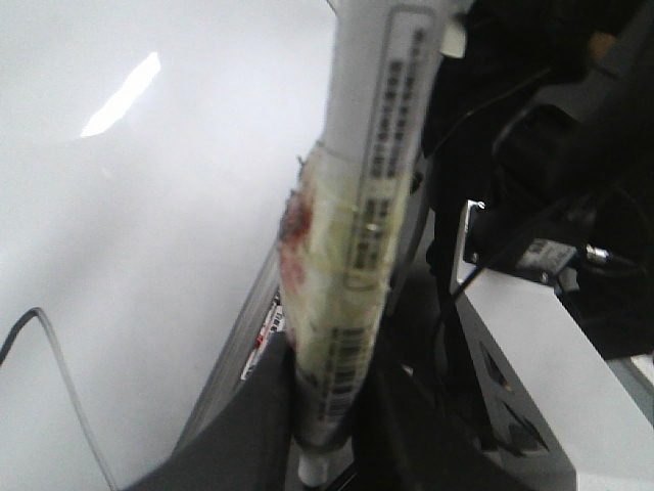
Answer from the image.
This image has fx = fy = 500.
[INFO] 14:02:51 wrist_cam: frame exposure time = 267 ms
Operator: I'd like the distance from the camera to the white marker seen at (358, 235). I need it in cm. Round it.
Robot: 7 centimetres.
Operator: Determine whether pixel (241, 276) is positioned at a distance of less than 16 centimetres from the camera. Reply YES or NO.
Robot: NO.
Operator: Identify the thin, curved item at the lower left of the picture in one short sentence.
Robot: It is a thin, dark cord or wire curving over the white surface.
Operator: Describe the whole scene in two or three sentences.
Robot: A white, tube-shaped object with a yellow and red label and dark printing is close to the camera, with dark gripper fingers near its lower end. Behind it is a glossy white surface with a bright reflection and a thin curved cord. The right side is darker and cluttered, with black items and a pale flat surface.
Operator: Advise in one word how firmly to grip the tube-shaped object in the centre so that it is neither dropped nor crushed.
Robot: Moderately
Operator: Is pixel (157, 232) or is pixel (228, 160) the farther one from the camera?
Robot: Pixel (228, 160).
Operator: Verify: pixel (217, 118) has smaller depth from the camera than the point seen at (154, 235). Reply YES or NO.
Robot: NO.
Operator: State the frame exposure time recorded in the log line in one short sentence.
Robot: The frame exposure time was 267 ms.
